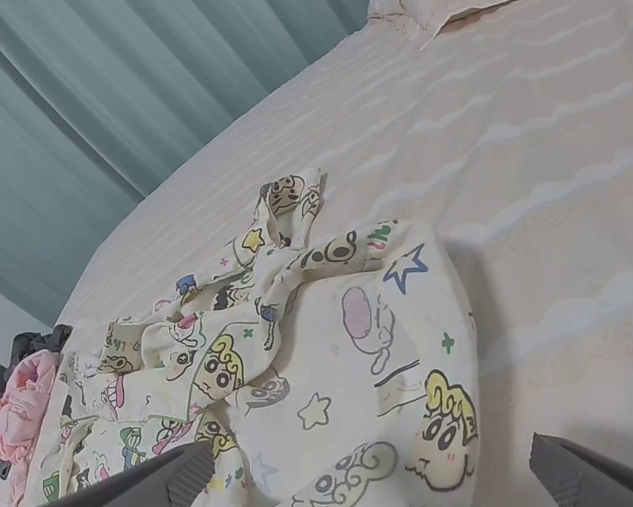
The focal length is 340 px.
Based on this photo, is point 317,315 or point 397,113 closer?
point 317,315

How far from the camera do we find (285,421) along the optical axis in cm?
17.9

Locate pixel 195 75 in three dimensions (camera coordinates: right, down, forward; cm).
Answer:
(-52.7, -75.4, 134.0)

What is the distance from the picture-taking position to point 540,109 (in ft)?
0.709

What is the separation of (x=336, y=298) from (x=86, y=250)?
7.231 feet

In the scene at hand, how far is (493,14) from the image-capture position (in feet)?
1.319

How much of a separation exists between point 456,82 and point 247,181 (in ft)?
1.099

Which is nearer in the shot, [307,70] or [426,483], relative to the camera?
[426,483]

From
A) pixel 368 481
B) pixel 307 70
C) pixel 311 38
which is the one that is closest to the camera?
pixel 368 481

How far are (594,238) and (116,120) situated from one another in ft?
5.848

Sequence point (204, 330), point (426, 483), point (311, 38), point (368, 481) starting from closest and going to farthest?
point (426, 483)
point (368, 481)
point (204, 330)
point (311, 38)

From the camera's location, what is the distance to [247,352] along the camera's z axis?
0.219 m

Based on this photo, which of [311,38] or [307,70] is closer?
[307,70]

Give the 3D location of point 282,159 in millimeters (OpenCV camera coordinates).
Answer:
(-50, -137, 491)

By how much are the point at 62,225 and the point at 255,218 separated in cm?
200.7

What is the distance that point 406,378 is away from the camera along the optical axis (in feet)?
0.466

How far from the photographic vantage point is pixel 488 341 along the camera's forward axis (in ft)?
0.453

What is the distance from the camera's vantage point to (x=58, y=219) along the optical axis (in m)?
1.725

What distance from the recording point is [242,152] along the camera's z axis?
714 mm

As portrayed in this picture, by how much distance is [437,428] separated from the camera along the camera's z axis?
4.28 inches

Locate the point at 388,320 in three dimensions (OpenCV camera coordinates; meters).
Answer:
(0.034, 0.032, 0.155)

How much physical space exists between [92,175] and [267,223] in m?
1.728

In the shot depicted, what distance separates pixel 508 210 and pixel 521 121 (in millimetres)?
97
